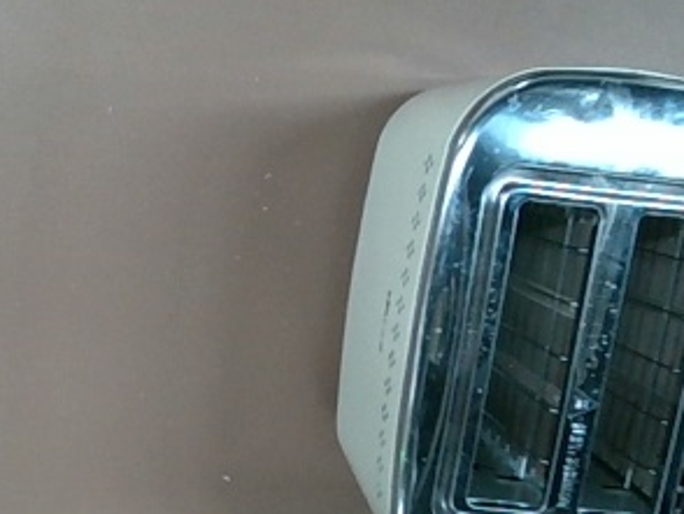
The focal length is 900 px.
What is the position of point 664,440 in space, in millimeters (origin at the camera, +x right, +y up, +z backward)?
(145, -85, -434)

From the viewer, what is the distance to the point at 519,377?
462 millimetres

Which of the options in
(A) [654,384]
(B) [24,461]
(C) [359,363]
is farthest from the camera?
(B) [24,461]

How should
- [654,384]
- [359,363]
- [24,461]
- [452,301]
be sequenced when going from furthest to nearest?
[24,461], [359,363], [654,384], [452,301]

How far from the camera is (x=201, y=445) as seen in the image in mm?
573

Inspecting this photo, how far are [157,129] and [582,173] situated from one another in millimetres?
260

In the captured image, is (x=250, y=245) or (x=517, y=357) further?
(x=250, y=245)

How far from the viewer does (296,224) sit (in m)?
0.566

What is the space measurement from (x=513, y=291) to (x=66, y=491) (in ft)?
1.008

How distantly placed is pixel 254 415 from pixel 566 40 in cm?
29.9

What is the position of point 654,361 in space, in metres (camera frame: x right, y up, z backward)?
(0.144, -0.050, -0.447)

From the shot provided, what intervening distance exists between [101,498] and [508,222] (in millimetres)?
330

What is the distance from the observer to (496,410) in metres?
0.476

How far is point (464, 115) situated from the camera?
0.402 meters

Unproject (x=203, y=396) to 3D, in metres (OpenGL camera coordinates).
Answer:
(-0.089, -0.090, -0.569)

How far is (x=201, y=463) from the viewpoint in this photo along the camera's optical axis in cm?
57.4

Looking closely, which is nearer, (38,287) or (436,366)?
(436,366)

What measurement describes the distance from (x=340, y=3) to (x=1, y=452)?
1.155ft

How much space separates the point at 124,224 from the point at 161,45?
110 mm

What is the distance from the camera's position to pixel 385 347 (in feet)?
1.476

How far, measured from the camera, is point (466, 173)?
1.290 ft

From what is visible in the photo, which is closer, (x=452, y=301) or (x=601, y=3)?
(x=452, y=301)

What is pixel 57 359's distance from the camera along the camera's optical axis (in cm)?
55.0
